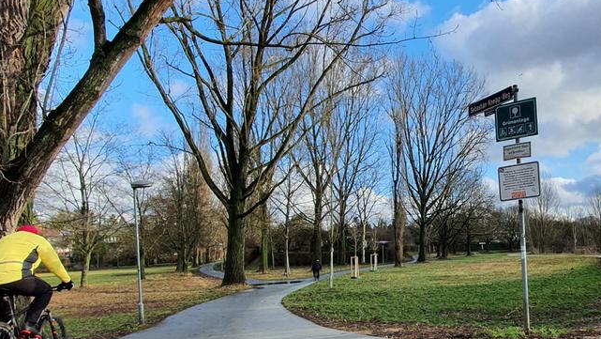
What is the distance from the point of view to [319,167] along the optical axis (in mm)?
43027

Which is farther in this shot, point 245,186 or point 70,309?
point 245,186

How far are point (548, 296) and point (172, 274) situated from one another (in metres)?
39.5

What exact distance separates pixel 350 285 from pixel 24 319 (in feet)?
62.9

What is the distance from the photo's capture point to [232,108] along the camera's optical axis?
2889 cm

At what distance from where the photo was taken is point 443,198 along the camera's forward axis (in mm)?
53625

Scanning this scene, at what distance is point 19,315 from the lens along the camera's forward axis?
803cm

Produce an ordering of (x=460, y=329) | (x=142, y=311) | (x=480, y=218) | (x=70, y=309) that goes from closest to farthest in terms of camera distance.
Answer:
(x=460, y=329)
(x=142, y=311)
(x=70, y=309)
(x=480, y=218)

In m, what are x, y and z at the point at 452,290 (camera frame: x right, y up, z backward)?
(5.01, -3.96, -19.43)

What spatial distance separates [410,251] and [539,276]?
5433 cm

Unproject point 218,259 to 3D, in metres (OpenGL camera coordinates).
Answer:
(-9.27, -11.19, -81.00)

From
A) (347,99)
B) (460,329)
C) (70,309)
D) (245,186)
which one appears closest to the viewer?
(460,329)

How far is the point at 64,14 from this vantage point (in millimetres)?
9266

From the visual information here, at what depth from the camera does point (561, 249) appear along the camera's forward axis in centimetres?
7412

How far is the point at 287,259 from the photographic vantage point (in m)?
46.5

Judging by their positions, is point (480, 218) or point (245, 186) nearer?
point (245, 186)

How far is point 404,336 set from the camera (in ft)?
30.7

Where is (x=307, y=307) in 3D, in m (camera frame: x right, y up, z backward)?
(0.31, -3.60, -16.45)

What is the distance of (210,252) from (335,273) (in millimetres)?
40503

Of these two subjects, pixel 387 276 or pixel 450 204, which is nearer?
pixel 387 276

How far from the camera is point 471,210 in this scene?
62771 millimetres

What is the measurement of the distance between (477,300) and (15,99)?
37.6 feet

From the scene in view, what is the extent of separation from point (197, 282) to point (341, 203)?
13.1 meters
